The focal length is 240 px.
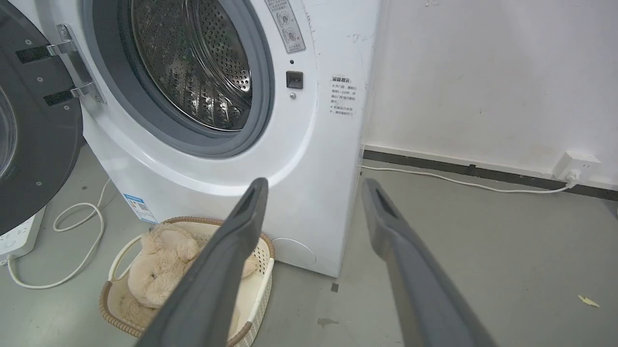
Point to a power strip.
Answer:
[16, 238]

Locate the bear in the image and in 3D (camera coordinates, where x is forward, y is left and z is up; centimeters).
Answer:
[160,269], at (45.1, 28.5, -19.2)

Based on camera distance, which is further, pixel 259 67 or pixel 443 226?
pixel 443 226

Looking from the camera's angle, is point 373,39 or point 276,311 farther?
point 276,311

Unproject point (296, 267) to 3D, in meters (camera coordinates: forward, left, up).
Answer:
(0.609, 0.028, -0.250)

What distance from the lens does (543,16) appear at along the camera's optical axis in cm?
55.7

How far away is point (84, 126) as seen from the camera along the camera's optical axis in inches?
19.55

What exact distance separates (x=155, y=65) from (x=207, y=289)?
0.569m

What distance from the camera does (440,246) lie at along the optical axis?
0.654 meters

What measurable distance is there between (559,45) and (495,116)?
228mm

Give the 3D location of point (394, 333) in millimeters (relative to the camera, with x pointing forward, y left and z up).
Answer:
(489, -186, -344)

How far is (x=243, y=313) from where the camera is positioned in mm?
519

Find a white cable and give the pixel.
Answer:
(458, 181)

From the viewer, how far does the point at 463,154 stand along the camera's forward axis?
0.827m

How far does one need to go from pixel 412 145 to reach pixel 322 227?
0.590 meters

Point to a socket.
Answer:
(574,166)

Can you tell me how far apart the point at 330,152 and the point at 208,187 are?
299mm

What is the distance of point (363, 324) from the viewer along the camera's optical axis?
20.17 inches

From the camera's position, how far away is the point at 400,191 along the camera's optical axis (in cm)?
82.2

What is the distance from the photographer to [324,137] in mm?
327

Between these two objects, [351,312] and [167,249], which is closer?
[167,249]
